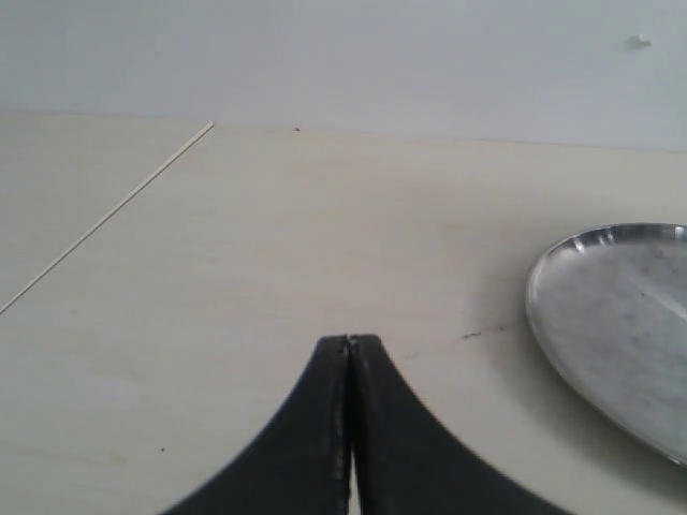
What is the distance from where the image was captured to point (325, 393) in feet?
0.292

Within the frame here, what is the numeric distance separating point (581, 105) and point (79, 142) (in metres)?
0.624

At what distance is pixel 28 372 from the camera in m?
0.354

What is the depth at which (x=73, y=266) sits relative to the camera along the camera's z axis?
45.5 cm

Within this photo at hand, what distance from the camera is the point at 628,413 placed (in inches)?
12.30

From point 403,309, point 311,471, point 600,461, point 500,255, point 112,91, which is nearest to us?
point 311,471

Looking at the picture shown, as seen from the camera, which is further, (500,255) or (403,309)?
(500,255)

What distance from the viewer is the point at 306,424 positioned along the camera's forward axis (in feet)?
0.262

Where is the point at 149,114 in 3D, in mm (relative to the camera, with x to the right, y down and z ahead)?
(-269, -168, 748)

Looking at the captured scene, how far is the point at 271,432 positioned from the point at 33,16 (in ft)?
2.598

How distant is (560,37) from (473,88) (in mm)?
105

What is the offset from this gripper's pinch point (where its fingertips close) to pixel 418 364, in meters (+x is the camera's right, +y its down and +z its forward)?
(0.050, 0.055, 0.234)

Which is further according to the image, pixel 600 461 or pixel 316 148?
pixel 316 148

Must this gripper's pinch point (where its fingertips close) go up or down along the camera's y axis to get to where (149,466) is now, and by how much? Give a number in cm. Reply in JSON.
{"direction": "down", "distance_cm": 9.6}

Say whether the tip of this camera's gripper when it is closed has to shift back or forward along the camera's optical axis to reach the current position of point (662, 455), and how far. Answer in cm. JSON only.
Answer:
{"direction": "forward", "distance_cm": 15.7}

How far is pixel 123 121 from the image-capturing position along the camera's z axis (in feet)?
2.472

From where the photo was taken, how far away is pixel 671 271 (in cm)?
42.9

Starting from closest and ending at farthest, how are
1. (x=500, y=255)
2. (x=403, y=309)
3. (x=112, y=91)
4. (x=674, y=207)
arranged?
(x=403, y=309), (x=500, y=255), (x=674, y=207), (x=112, y=91)

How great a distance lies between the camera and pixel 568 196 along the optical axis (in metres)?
0.545

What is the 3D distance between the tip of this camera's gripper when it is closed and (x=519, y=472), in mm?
214

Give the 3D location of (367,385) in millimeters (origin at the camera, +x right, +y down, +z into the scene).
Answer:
(5, 26, 91)

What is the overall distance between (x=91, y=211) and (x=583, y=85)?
55.3cm

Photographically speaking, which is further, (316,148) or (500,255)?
(316,148)

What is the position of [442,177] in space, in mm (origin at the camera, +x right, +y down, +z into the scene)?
(113, -63, 589)

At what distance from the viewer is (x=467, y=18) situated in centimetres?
59.3

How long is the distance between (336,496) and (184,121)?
29.30 inches

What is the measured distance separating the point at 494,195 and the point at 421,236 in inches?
4.53
